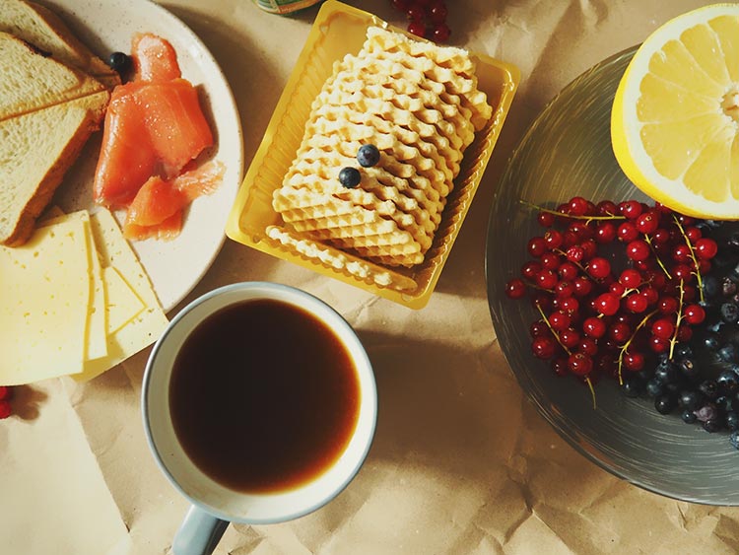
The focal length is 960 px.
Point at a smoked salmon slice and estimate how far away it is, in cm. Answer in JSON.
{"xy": [149, 126], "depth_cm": 42.5}
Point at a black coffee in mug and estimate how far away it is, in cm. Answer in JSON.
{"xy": [264, 395], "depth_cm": 39.8}
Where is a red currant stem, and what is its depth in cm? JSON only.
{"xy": [570, 215], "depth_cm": 40.6}
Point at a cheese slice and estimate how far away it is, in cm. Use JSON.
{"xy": [142, 289], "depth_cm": 42.4}
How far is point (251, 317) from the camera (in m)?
0.395
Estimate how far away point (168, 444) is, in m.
0.385
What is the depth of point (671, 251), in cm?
41.1
